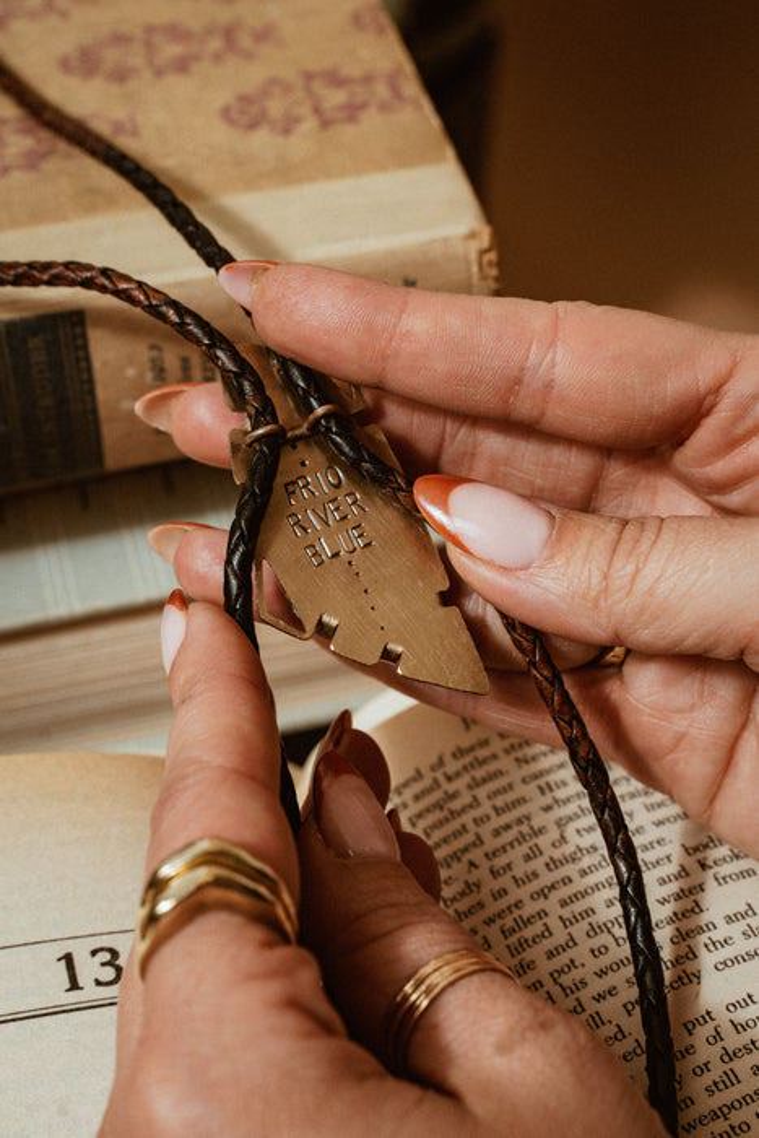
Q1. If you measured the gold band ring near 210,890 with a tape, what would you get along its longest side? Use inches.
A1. 0.7 inches.

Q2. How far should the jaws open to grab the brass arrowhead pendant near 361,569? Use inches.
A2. 1.1 inches.

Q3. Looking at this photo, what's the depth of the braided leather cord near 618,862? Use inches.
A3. 9.2 inches.

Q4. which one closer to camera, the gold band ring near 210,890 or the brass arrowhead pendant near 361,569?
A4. The gold band ring.

